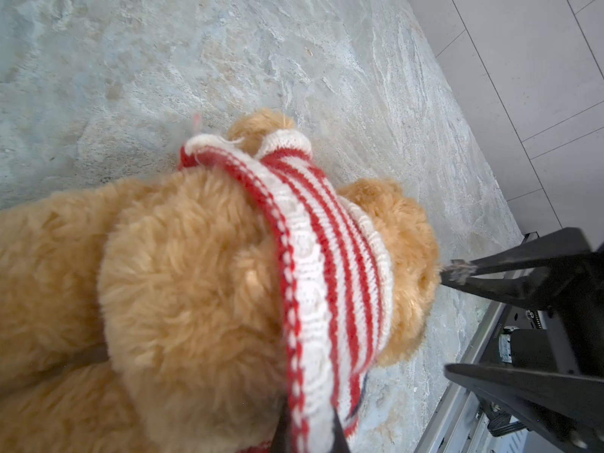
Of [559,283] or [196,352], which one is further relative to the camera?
[559,283]

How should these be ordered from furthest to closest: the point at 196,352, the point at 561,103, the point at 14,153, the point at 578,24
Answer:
the point at 561,103
the point at 578,24
the point at 14,153
the point at 196,352

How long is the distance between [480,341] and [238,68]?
1.398ft

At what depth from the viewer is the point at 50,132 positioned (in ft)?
0.552

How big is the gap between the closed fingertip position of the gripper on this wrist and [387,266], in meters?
0.057

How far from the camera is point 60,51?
18.6 cm

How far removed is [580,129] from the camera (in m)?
0.445

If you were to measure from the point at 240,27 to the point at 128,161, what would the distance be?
0.183 m

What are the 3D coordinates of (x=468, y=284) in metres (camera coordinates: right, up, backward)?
(0.123, -0.040, -0.180)

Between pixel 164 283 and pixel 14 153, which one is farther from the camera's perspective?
pixel 14 153

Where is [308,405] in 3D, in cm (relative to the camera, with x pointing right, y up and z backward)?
(0.2, -4.5, -6.5)

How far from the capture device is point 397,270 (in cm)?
13.9

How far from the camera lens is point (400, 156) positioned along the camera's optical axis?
1.176ft

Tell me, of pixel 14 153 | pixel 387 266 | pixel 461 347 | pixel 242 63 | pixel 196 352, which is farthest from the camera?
pixel 461 347

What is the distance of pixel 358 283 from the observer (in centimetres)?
9.1

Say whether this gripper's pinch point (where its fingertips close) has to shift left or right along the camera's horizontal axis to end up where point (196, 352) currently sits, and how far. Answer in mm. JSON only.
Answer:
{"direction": "left", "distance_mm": 36}

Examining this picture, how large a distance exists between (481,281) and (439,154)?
0.296m

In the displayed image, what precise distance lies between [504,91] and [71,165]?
0.673m

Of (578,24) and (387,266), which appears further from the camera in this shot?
(578,24)

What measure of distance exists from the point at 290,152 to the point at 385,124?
0.285 meters

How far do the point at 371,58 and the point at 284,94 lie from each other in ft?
0.637

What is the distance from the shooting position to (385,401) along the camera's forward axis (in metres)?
0.233

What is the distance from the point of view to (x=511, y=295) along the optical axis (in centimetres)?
17.7

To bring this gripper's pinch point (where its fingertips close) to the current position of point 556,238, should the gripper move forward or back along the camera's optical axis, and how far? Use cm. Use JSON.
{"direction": "forward", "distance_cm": 6.1}

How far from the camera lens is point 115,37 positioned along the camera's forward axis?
20.7 centimetres

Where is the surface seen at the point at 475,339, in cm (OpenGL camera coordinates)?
(23.6, -14.5, -32.8)

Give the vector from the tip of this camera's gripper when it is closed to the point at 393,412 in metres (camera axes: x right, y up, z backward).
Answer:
(0.088, -0.114, -0.144)
